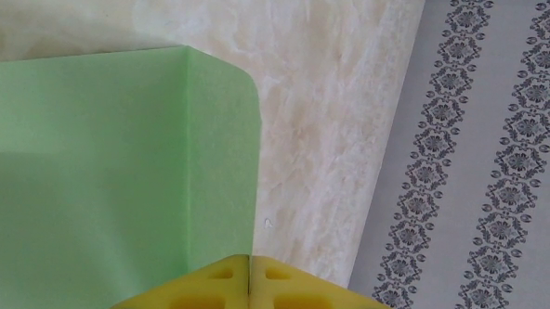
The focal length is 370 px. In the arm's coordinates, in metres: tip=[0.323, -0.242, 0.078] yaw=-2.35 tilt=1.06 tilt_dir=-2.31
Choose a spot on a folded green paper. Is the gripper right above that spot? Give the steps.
Folded green paper: pixel (77, 185)
Spot straight below the gripper: (91, 206)
Error right in the picture ≈ -0.003 m
Error up in the picture ≈ 0.009 m
Picture right, in the arm's axes = (cos(yaw), sin(yaw)) = (cos(-2.35), sin(-2.35)) = (-0.703, -0.711)
Picture up, in the arm's axes = (-sin(yaw), cos(yaw)) = (0.711, -0.703)
Move = error right × picture right + error up × picture up = -0.003 × (-0.703, -0.711) + 0.009 × (0.711, -0.703) = (0.009, -0.004) m
New position = tip + move = (0.323, -0.242) + (0.009, -0.004) = (0.332, -0.246) m
Distance to move = √(0.009² + (-0.004)²) = 0.010 m
Lined up (within 0.02 m)? 0.010 < 0.02, so yes
